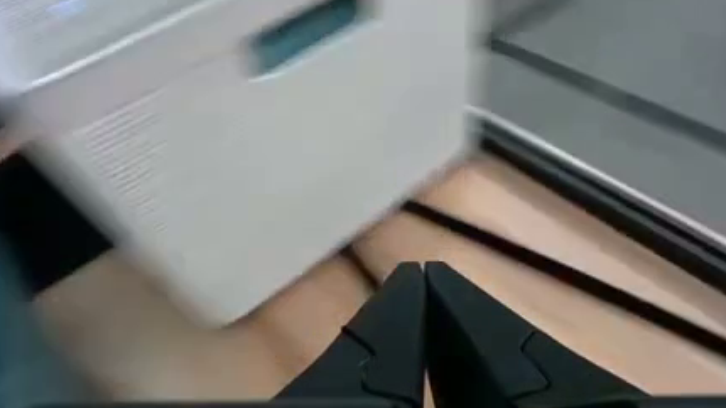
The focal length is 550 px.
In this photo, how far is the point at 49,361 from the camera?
321 millimetres

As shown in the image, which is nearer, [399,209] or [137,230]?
[137,230]

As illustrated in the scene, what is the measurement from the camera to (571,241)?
39.2 centimetres

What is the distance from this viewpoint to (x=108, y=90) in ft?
0.787

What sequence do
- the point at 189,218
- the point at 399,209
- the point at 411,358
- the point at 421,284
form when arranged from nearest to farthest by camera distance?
the point at 411,358
the point at 421,284
the point at 189,218
the point at 399,209

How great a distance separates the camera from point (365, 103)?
1.139 ft

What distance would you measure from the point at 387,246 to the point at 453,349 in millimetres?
342

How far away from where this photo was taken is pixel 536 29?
2.283m

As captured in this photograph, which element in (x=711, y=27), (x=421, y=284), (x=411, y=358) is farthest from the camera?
(x=711, y=27)

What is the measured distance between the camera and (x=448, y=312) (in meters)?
0.081

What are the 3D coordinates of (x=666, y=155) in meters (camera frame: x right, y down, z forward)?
(0.940, -0.149, 1.660)

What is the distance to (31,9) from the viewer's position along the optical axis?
1.646ft

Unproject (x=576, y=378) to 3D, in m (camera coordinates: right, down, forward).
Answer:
(0.024, 0.020, 0.061)

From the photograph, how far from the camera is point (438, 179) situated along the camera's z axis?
1.503 ft

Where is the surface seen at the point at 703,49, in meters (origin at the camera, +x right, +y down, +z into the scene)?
(1.274, -0.578, 1.993)

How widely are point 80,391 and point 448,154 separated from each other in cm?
31.2

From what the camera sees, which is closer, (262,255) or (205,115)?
(205,115)

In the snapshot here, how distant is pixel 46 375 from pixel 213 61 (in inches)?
7.66

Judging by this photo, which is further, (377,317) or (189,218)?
(189,218)

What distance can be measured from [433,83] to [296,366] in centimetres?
21.4

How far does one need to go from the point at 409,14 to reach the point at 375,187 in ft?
0.419

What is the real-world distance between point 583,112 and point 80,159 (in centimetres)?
187.6

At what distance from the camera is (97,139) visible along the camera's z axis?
249mm
